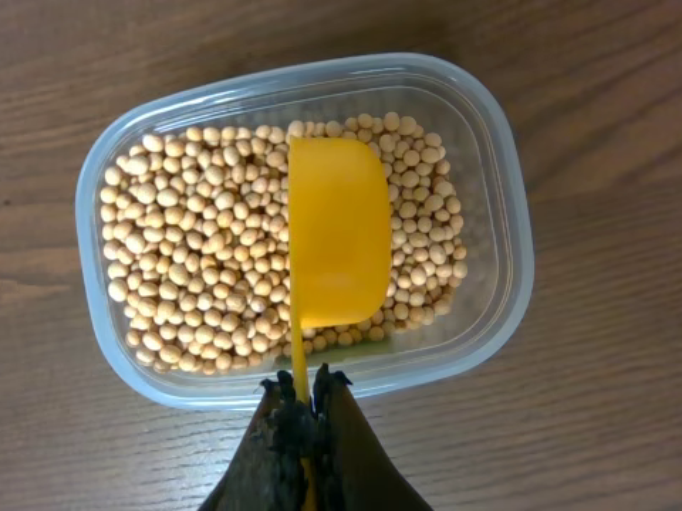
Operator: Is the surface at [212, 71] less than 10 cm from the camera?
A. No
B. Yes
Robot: A. No
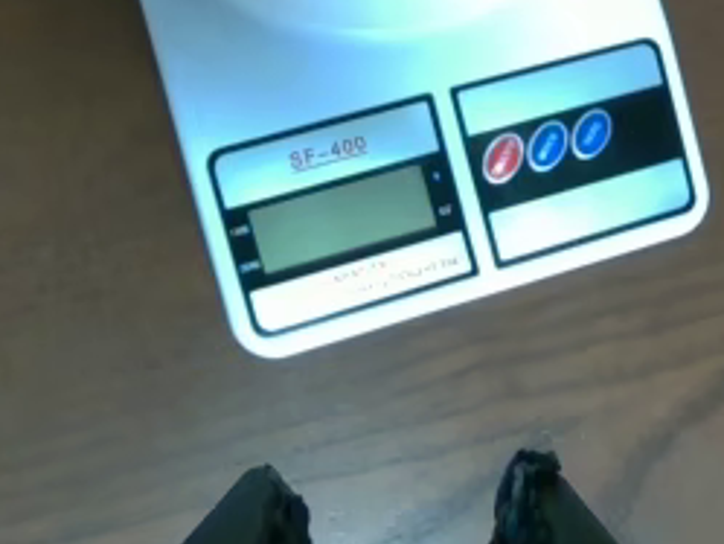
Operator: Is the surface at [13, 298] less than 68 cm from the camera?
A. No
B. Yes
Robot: B. Yes
